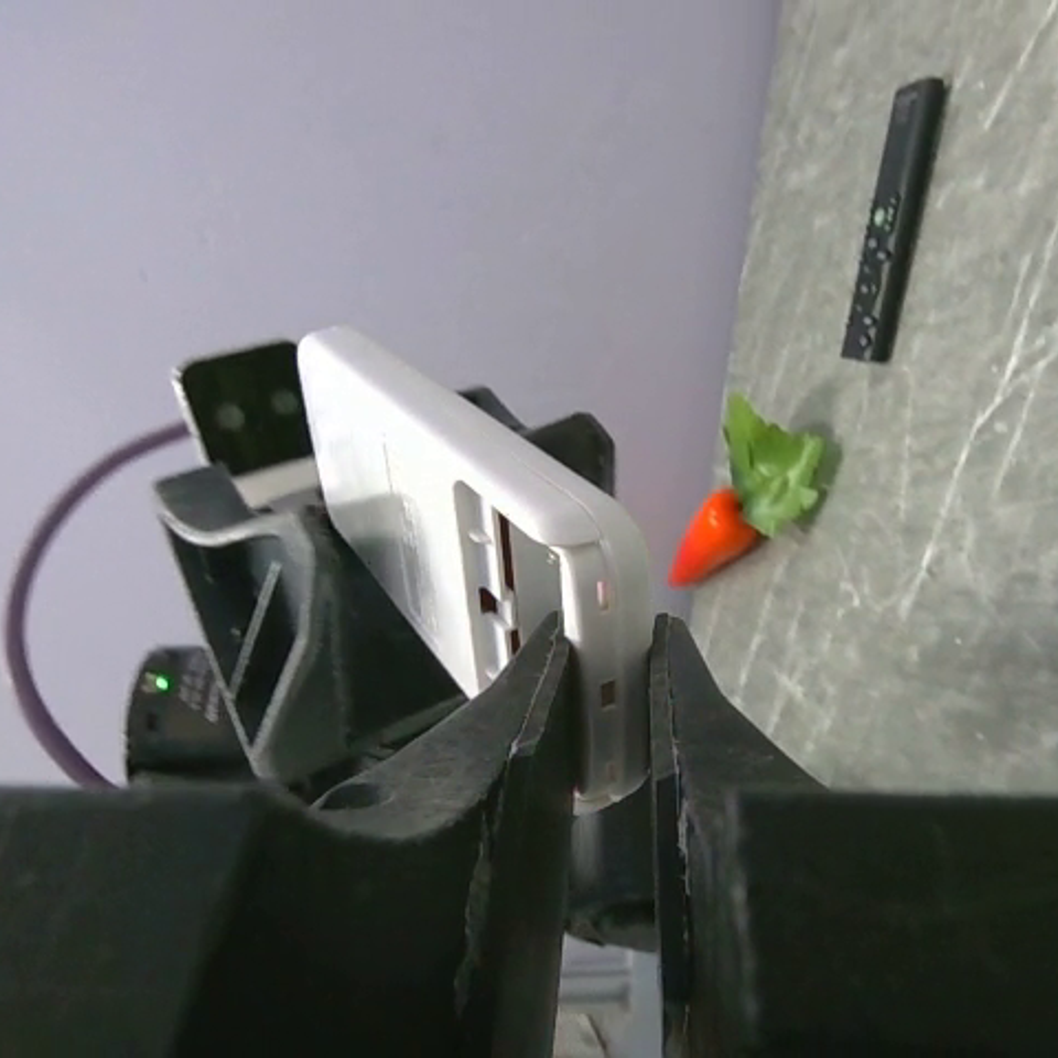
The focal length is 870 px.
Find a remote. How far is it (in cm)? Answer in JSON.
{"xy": [904, 175], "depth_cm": 47.1}
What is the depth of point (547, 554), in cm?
13.2
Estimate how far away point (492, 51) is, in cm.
69.4
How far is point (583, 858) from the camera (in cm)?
43.7
